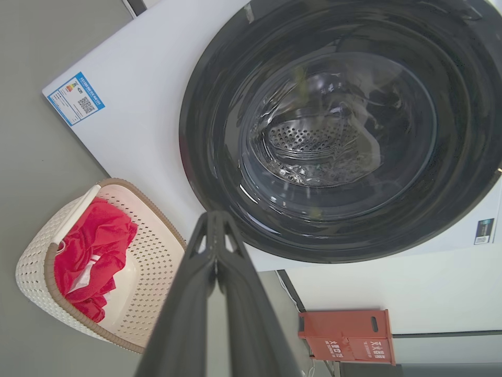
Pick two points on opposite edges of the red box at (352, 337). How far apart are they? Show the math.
True size: about 42.5 cm
Endpoints: (305, 339), (391, 337)
Apparent size = sqrt((391 - 305)^2 + (339 - 337)^2) = 86 px
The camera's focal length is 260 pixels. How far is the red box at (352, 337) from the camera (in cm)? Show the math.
Depth = focal length * true size / apparent size = 260 * 42.5 / 86 = 128.5 cm
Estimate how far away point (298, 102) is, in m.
0.417
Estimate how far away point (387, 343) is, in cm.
121.9
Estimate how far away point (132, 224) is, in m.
0.519
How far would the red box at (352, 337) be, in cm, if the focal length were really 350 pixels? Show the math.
Depth = focal length * true size / apparent size = 350 * 42.5 / 86 = 173.0 cm
